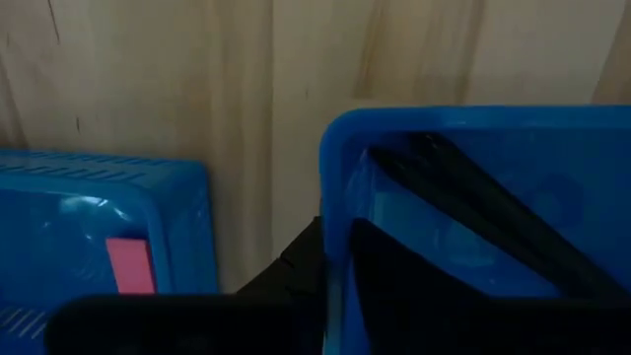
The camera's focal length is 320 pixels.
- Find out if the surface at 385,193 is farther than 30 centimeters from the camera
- No
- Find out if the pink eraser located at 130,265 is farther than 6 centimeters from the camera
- Yes
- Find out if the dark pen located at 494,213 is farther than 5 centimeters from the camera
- Yes
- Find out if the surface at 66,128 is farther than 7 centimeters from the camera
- Yes
